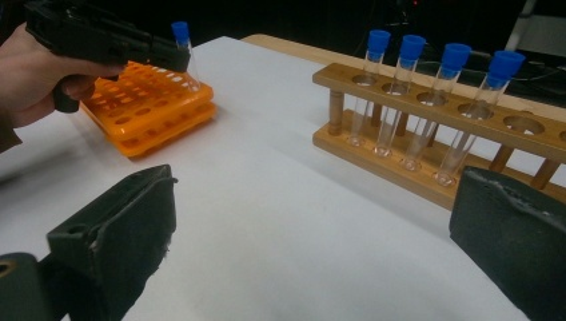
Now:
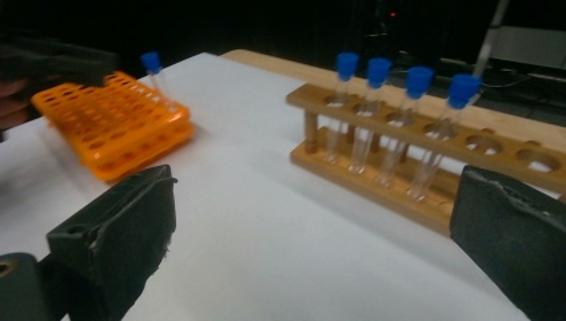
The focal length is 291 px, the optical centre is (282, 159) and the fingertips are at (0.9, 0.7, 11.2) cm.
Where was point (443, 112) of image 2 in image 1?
[478, 92]
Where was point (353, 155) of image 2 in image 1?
[378, 138]
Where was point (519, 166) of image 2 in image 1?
[563, 147]
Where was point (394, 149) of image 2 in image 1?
[422, 133]
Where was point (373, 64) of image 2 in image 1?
[406, 41]
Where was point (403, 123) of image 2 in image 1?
[436, 103]
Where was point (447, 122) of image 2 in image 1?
[483, 102]
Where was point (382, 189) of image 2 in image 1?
[408, 172]
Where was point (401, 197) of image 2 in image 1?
[427, 180]
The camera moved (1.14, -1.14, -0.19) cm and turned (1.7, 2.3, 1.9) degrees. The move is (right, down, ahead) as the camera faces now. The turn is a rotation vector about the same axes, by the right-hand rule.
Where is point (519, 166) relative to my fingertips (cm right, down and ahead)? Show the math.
In image 1: (563, 147)
Lens distortion: small
Without the rotation = (563, 147) rotated by (-1.7, -2.3, -1.9) degrees = (541, 147)
Disparity in x = 541 − 519 = 22 px
Pixels from centre = 541 − 282 = 259 px
Depth = (focal length × move right − pixels from centre × move ahead) ÷ disparity = (291 × 1.14 − 259 × (-0.19)) ÷ 22 = (331.74 − (-49.21)) ÷ 22 = 380.95 ÷ 22 = 17.3 cm
Right of the camera ≈ 14.3 cm
Down from the camera ≈ 0.4 cm
Offset = (right, down, depth) − fingertips = (14.3, 0.4, 17.3) − (0.9, 0.7, 11.2) = (13.4, -0.3, 6.1) cm
Between the fingers? no
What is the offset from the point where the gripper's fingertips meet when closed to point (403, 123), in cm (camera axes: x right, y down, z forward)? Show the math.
In image 1: (436, 103)
Lens distortion: small
Without the rotation = (436, 103) rotated by (-1.7, -2.3, -1.9) degrees = (419, 108)
Disparity in x = 419 − 403 = 16 px
Pixels from centre = 419 − 282 = 137 px
Depth = (focal length × move right − pixels from centre × move ahead) ÷ disparity = (291 × 1.14 − 137 × (-0.19)) ÷ 16 = (331.74 − (-26.03)) ÷ 16 = 357.77 ÷ 16 = 22.4 cm
Right of the camera = (x − centre x) × depth ÷ focal length = (403 − 282) × 22.4 ÷ 291 = 9.3 cm
Down from the camera = (y − centre y) × depth ÷ focal length = (123 − 159) × 22.4 ÷ 291 = -2.8 cm
Offset = (right, down, depth) − fingertips = (9.3, -2.8, 22.4) − (0.9, 0.7, 11.2) = (8.4, -3.5, 11.2) cm
Between the fingers? no
